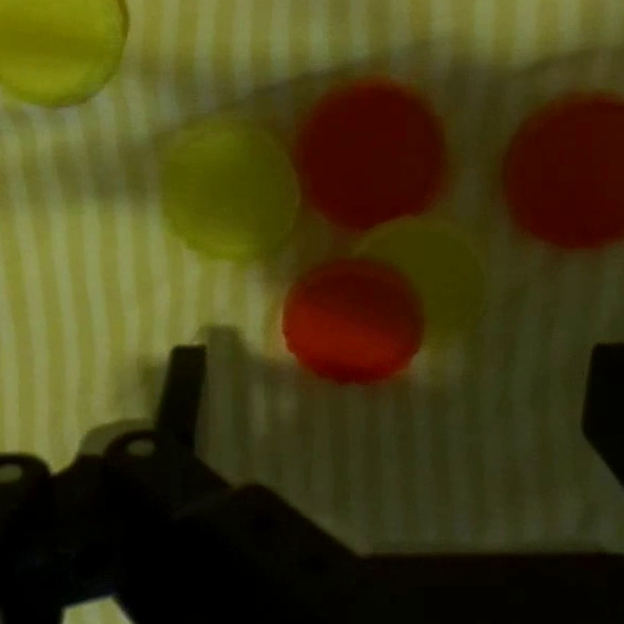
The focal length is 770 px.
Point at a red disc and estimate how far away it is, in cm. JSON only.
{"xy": [369, 151], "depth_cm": 16.8}
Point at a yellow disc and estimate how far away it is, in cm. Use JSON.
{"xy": [51, 19], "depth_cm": 16.2}
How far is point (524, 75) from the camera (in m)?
0.160
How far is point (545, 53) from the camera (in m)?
0.158
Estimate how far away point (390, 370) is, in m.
0.172
